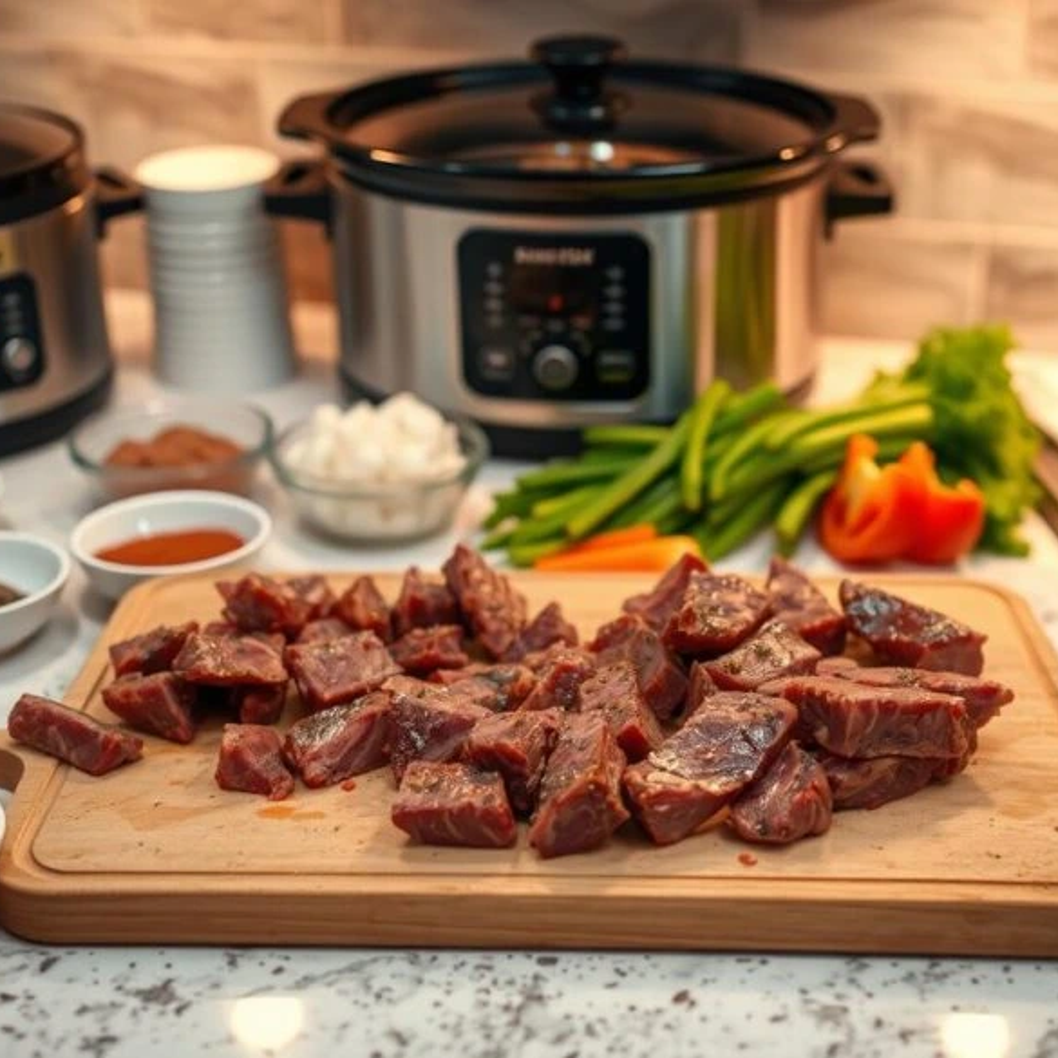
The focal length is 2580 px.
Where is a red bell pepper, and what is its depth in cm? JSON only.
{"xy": [897, 510], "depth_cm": 132.3}
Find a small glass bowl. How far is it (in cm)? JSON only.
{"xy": [382, 498], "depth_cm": 133.1}
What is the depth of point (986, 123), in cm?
155.3
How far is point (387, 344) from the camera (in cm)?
143.4
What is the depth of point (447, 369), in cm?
141.8
